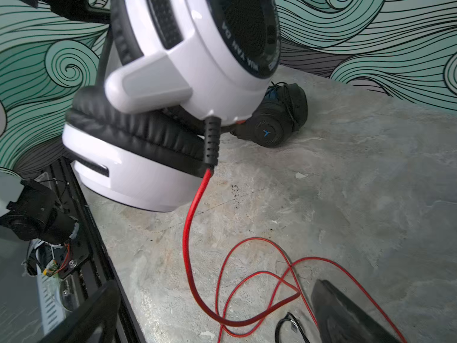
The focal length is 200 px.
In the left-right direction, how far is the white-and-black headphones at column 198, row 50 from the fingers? Left by 6mm.
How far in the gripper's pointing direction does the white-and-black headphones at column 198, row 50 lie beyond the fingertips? 46mm.
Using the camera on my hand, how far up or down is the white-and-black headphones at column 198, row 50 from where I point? Up by 94mm.
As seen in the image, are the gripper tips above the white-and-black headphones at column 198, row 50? No.
